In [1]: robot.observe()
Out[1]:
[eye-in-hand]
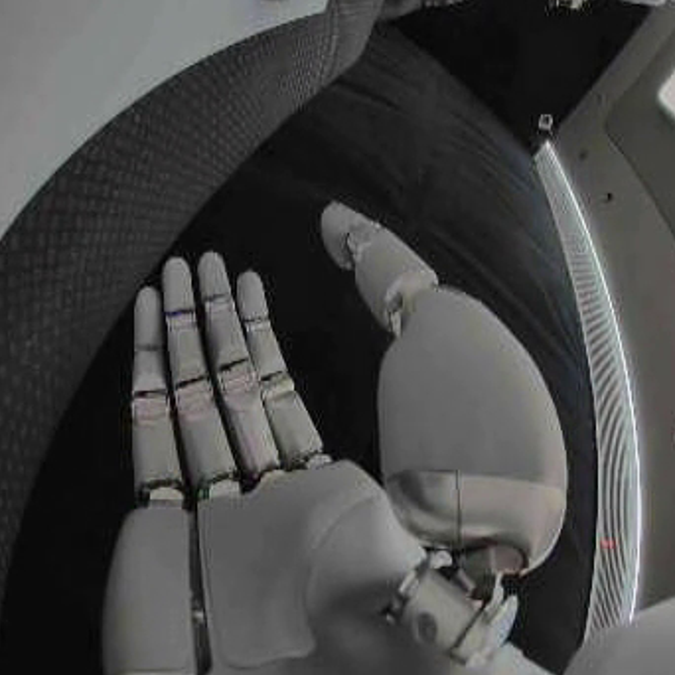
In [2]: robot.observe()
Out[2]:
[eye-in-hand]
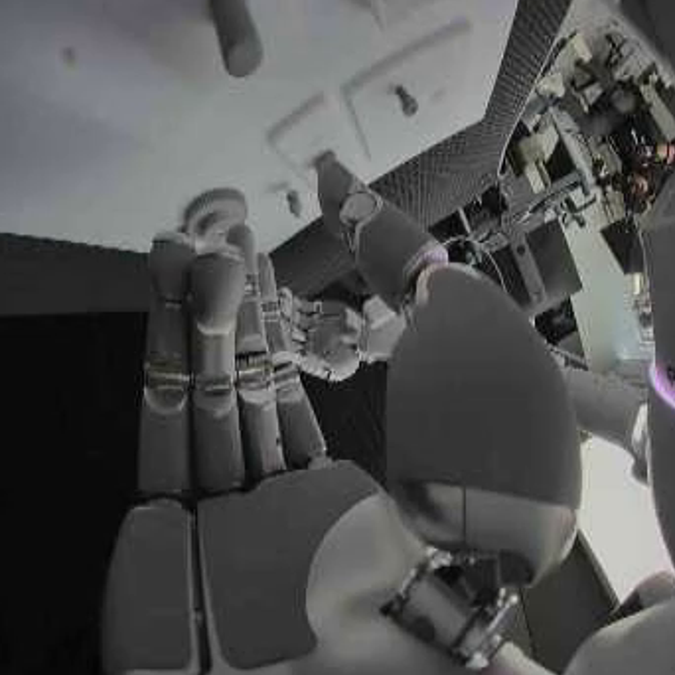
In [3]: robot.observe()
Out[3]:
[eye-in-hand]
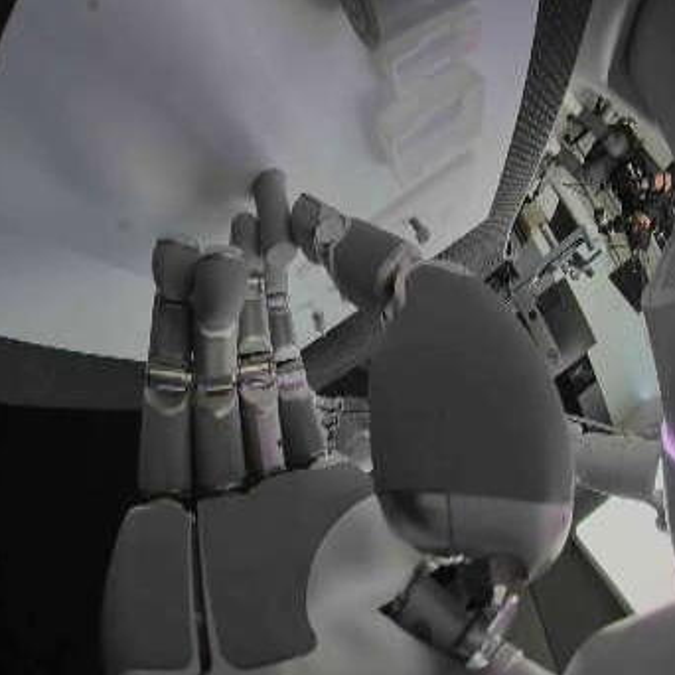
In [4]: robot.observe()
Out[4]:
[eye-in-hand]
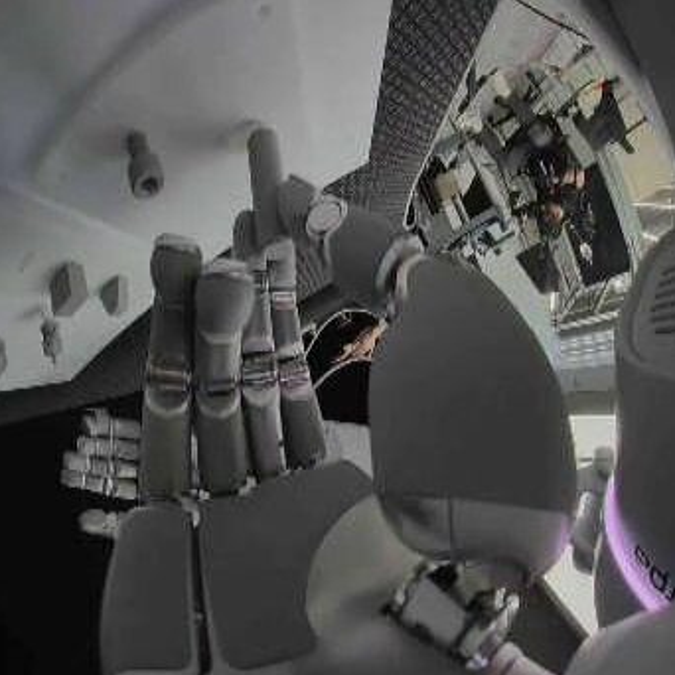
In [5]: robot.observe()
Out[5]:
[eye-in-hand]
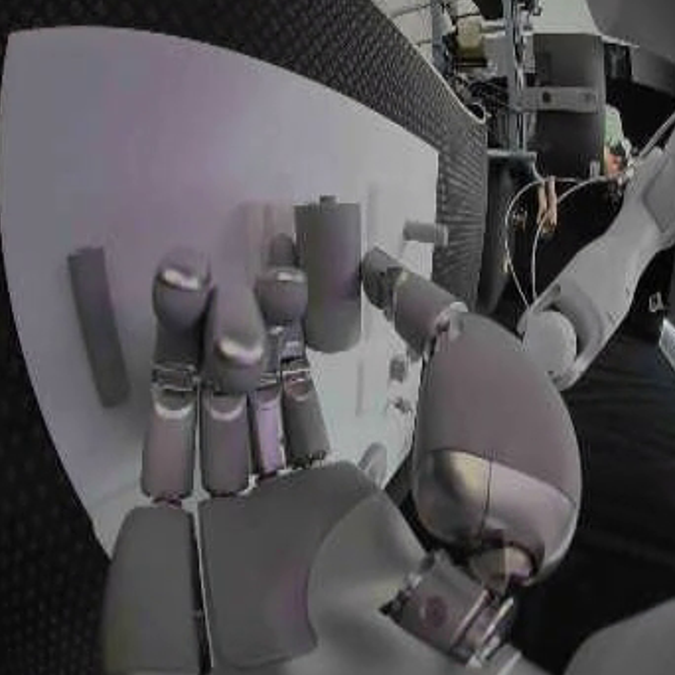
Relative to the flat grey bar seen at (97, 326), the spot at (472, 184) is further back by 38.2 centimeters.
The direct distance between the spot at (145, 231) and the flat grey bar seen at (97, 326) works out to 3.9 centimeters.
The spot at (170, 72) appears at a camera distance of 8.0 centimeters.
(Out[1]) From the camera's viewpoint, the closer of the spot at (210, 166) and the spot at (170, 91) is the spot at (170, 91).
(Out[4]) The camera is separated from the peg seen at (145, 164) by 7.1 centimeters.
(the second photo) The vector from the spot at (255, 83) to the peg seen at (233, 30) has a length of 7.1 centimeters.
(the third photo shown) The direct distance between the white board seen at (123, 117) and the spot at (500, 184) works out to 35.6 centimeters.
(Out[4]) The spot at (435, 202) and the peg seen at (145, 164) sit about 129.0 centimeters from each other.
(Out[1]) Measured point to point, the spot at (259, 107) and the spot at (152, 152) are 15.9 centimeters apart.
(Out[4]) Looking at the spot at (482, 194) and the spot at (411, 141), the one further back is the spot at (482, 194).
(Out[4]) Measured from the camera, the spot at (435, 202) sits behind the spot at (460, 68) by 100.3 centimeters.
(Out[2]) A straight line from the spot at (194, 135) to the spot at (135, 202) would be 6.9 centimeters long.
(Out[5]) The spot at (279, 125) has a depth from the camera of 12.9 centimeters.
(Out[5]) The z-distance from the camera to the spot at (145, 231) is 9.3 centimeters.
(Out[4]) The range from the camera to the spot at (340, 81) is 11.3 centimeters.
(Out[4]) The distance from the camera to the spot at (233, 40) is 6.5 centimeters.
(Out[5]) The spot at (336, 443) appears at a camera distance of 24.5 centimeters.
